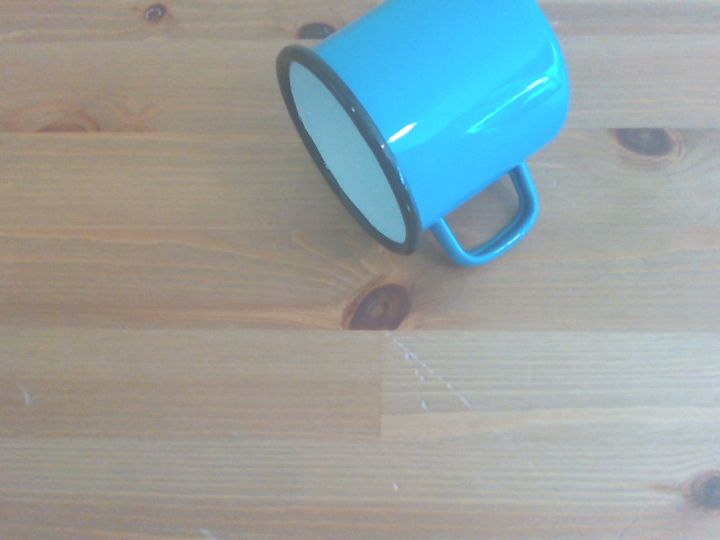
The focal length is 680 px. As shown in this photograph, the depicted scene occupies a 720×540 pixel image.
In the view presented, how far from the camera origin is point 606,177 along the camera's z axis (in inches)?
11.96

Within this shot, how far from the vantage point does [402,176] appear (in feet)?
0.732

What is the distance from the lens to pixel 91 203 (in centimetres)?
31.1

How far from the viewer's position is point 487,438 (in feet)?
0.927

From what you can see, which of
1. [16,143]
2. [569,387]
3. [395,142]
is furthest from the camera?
[16,143]

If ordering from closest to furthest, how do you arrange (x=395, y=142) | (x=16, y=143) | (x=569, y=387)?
1. (x=395, y=142)
2. (x=569, y=387)
3. (x=16, y=143)

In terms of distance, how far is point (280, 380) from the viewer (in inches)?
11.45

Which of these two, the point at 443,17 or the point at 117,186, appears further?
the point at 117,186

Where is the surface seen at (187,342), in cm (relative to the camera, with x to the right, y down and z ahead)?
(-7.3, 2.7, 29.6)

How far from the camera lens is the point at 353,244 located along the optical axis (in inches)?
11.89

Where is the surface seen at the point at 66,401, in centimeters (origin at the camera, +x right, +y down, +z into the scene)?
(-12.3, 5.2, 29.3)

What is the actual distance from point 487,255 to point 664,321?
3.13 inches

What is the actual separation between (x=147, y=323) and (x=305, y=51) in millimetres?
139

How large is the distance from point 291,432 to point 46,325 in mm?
118

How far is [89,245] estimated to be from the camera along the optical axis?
1.006ft

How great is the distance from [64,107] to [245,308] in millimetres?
130

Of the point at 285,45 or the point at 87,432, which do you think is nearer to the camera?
the point at 87,432

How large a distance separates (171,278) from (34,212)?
2.80 inches

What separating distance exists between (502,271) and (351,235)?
2.68 inches

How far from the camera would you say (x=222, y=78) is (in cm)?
32.1

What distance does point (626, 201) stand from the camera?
30.1cm

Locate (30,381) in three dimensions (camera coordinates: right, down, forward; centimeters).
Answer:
(-14.0, 4.4, 29.5)

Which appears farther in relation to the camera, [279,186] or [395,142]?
[279,186]
